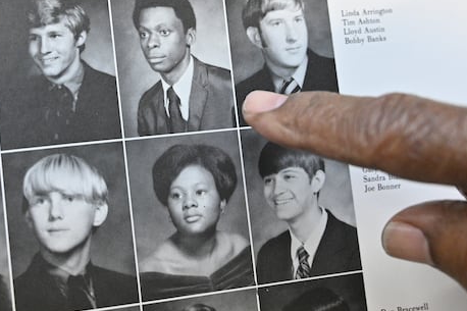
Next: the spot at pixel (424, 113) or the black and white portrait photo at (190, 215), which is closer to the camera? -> The closer one is the spot at pixel (424, 113).
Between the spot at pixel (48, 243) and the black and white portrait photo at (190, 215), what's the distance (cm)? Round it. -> Estimated: 4 centimeters.
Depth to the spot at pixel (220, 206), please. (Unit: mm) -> Estimated at 308 millimeters.
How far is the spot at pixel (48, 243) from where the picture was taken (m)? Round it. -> 0.30 meters or so.
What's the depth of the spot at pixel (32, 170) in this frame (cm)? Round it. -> Roughly 30 centimeters from the viewpoint.
